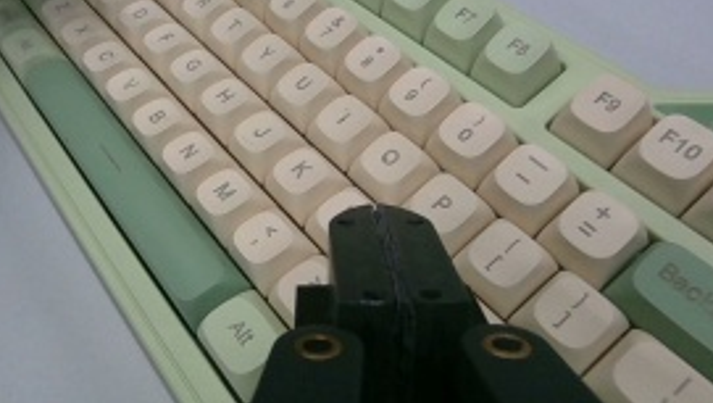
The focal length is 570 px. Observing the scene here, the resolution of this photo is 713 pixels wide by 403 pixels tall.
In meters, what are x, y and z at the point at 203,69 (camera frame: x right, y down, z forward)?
(-0.047, -0.040, 0.173)

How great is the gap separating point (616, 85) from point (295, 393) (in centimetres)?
11.6

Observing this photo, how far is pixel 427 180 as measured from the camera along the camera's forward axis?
0.470 ft

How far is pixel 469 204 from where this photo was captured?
0.135 m

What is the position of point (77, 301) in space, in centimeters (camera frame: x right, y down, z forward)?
(-8.4, 3.0, 16.7)

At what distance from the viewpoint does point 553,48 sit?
0.500 ft

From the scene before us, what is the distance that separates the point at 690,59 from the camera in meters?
0.194

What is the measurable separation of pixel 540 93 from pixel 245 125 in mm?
80

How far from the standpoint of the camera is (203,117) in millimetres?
167

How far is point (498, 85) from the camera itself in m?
0.154

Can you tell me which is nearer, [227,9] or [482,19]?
[482,19]

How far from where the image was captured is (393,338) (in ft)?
0.245

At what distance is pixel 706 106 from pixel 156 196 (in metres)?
0.141

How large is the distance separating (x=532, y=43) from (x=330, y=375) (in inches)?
4.62

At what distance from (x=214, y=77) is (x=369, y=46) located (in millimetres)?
48

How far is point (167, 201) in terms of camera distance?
151mm

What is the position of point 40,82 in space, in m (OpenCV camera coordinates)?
(-0.105, -0.039, 0.184)

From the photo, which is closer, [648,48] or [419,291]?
[419,291]

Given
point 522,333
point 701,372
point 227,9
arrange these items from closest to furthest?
point 522,333
point 701,372
point 227,9

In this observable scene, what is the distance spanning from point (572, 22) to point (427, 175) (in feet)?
0.347

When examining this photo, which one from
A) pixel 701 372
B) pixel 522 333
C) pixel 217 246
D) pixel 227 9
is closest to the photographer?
pixel 522 333

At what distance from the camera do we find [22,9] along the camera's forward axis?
0.209 metres

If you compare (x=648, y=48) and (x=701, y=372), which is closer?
(x=701, y=372)
